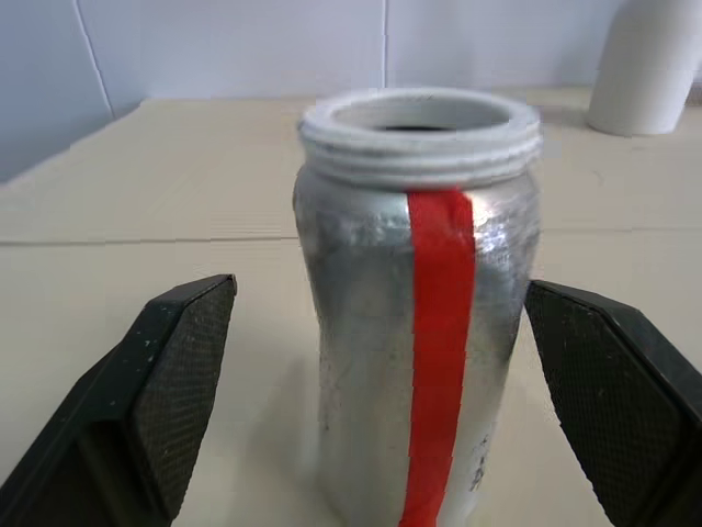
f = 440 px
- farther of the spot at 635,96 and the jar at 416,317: The spot at 635,96.
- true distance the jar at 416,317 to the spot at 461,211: 0.018 m.
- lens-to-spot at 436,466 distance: 0.089 m.
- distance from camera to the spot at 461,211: 0.066 m.
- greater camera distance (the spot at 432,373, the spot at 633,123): The spot at 633,123.
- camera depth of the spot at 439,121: 0.079 m.
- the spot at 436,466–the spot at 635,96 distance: 0.435 m.
